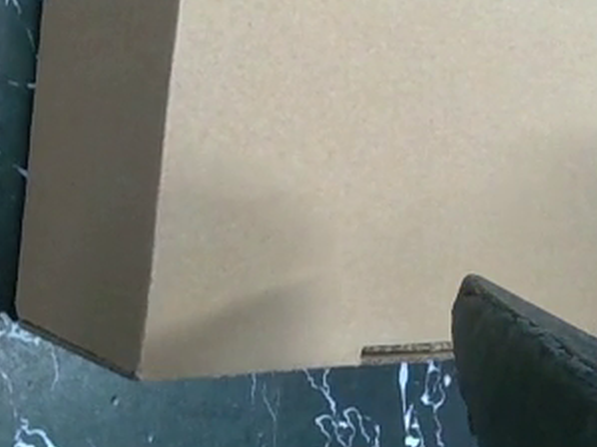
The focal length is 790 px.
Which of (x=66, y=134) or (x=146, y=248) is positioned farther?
(x=66, y=134)

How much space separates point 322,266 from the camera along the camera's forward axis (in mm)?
178

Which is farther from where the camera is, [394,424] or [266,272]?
[394,424]

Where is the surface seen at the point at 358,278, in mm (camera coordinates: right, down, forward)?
(14, 13, 186)

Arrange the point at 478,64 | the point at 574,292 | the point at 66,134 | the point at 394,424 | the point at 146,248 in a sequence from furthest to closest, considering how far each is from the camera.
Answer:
the point at 394,424
the point at 574,292
the point at 478,64
the point at 66,134
the point at 146,248

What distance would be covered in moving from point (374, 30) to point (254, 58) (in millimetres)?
36

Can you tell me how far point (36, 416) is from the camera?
200 mm

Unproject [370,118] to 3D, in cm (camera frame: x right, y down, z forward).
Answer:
(1.6, -2.4, 18.4)

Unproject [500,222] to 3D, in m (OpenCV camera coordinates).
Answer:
(0.055, 0.000, 0.220)

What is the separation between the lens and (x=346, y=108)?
17.8 cm

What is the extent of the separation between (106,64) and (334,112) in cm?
5.1

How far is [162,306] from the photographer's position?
0.498 feet

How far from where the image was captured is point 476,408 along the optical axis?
13.8cm

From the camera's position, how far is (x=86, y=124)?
0.17 metres

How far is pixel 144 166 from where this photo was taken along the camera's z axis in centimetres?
15.3

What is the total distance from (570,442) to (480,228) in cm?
11.7

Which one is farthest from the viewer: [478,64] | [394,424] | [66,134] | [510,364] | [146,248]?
[394,424]

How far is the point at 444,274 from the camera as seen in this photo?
206 mm

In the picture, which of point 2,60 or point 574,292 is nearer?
point 2,60

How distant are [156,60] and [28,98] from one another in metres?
0.06

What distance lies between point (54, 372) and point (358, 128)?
0.10 m

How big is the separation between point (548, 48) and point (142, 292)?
0.14 m

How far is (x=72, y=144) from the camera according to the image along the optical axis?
0.18 meters
